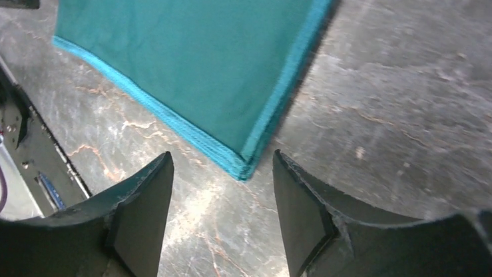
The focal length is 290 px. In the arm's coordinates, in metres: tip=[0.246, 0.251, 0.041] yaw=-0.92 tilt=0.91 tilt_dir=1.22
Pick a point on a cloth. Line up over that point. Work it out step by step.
Cloth: pixel (196, 33)
Where the gripper would land: (253, 146)
Error right in the picture ≈ -0.044 m
Error up in the picture ≈ 0.071 m
Picture right, in the arm's axes = (cos(yaw), sin(yaw)) = (cos(-0.92), sin(-0.92)) = (0.606, -0.796)
Picture up, in the arm's axes = (-sin(yaw), cos(yaw)) = (0.796, 0.606)
Move = error right · picture right + error up · picture up = -0.044 · (0.606, -0.796) + 0.071 · (0.796, 0.606) = (0.030, 0.078) m
Goal = tip + move = (0.246, 0.251) + (0.030, 0.078) = (0.276, 0.329) m
Length of the move = √(0.030² + 0.078²) = 0.084 m
Lined up before moving (within 0.02 m)? 0.084 ≥ 0.02, so no
